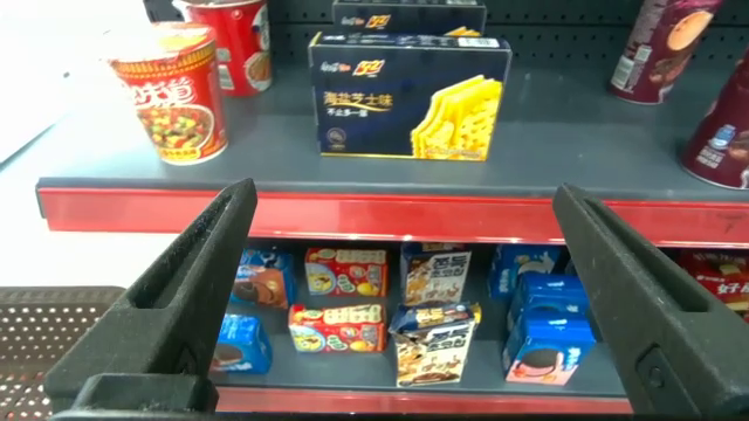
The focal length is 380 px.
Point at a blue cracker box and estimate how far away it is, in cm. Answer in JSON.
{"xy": [242, 354], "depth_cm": 54.8}
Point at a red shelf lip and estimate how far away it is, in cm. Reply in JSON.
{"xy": [295, 215], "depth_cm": 30.3}
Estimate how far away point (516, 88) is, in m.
0.447
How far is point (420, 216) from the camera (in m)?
0.301
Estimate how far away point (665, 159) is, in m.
0.340
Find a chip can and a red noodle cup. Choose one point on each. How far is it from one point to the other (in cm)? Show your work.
Chip can: pixel (672, 22), depth ≈ 36.6 cm
Red noodle cup: pixel (167, 71), depth ≈ 27.3 cm
Difference in the image plane ≈ 44.8 cm
Depth difference = 36.6 − 27.3 = 9.3 cm
Straight-line distance = √(difference in the image plane² + depth difference²) = √(44.8² + 9.3²) = 45.8 cm
